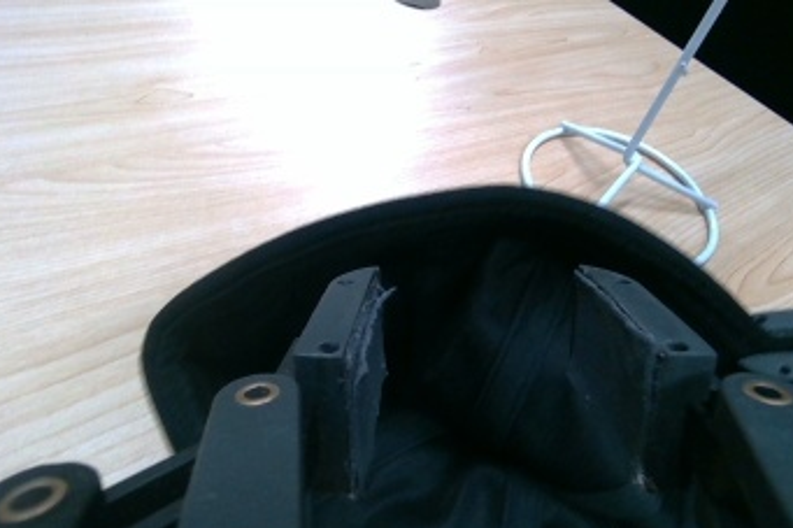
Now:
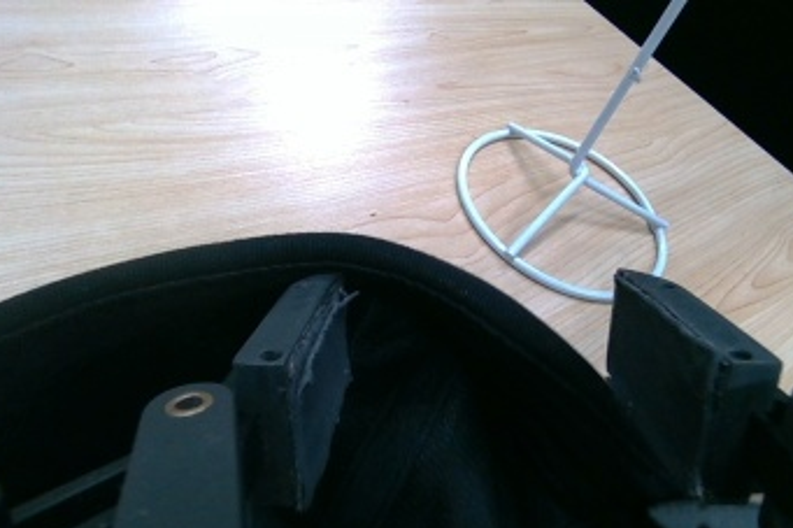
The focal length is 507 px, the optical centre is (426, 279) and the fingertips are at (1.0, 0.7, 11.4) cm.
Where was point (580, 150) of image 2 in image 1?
[631, 142]
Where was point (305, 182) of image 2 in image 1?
[375, 185]
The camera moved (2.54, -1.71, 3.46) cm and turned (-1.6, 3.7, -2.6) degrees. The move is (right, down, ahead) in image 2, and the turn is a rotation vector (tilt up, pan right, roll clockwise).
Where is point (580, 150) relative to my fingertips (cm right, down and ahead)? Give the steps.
Match in image 1: (631, 142)
Lens distortion: small, but the parallax is too slight for a reliable depth
Depth ~ 27.2 cm
Right of the camera = (x - centre x) * depth / focal length = (580 - 426) * 27.2 / 507 = 8.3 cm
Down from the camera = (y - centre y) * depth / focal length = (150 - 279) * 27.2 / 507 = -6.9 cm
From the fingertips = (right, down, depth) - fingertips = (8.3, -6.9, 27.2) - (1.0, 0.7, 11.4) = (7.3, -7.6, 15.8) cm
Between the fingers? no
